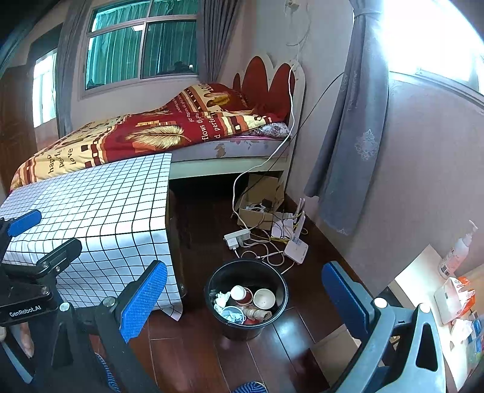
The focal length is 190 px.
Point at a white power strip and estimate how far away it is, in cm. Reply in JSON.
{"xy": [237, 237], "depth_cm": 94.7}
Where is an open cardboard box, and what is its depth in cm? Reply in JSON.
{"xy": [260, 199], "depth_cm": 126.4}
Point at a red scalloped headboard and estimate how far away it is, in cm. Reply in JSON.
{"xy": [263, 82], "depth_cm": 123.6}
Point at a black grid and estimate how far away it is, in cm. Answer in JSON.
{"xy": [100, 211], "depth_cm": 41.6}
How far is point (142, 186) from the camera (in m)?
0.534
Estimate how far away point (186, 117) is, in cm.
113.5
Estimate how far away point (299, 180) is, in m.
1.146
